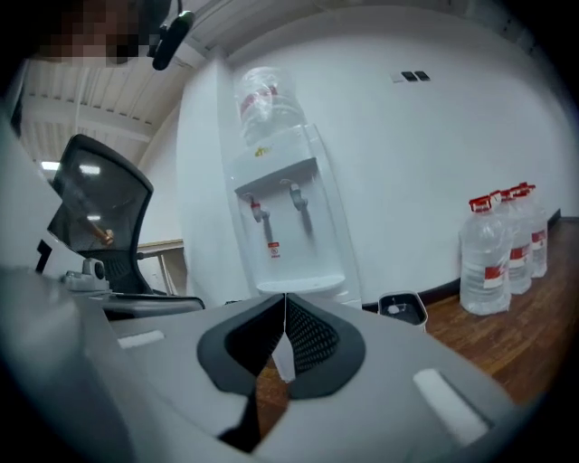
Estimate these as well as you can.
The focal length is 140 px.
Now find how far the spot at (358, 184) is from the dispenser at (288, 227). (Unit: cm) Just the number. 49.2
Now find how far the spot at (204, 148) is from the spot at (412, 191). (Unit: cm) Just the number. 120.0
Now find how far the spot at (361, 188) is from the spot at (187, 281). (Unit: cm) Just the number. 181.9
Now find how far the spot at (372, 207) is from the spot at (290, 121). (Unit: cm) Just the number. 52.6
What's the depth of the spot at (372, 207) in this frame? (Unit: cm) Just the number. 61.0
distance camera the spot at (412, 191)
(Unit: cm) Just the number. 52.9
